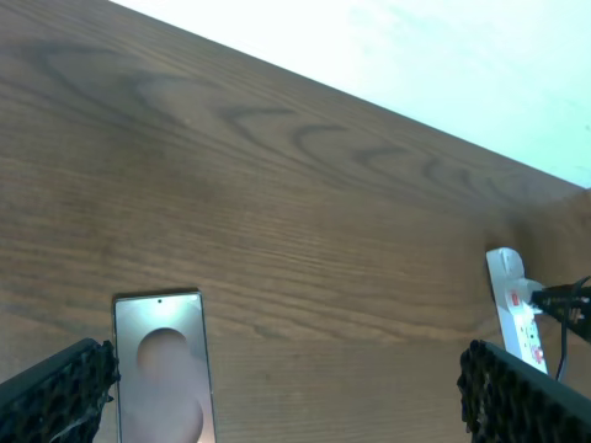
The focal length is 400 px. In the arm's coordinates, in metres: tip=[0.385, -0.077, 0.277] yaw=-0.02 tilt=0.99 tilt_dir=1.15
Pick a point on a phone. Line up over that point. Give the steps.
Phone: at (164, 387)
Where the gripper would land: (103, 385)
Offset right in the image ≈ 0.046 m
Offset up in the image ≈ 0.000 m
Image right, in the arm's axes = (cos(yaw), sin(yaw)) = (cos(-0.02), sin(-0.02)) = (1.000, -0.020)
Image up, in the arm's axes = (-sin(yaw), cos(yaw)) = (0.020, 1.000)
Move = offset right × image right + offset up × image up = 0.046 × (1.000, -0.020) + 0.000 × (0.020, 1.000) = (0.046, -0.001) m
Goal = tip + move = (0.385, -0.077) + (0.046, -0.001) = (0.431, -0.078) m
Length of the move = √(0.046² + (-0.001)²) = 0.046 m
Already lined up (within 0.02 m)? 0.046 ≥ 0.02, so no
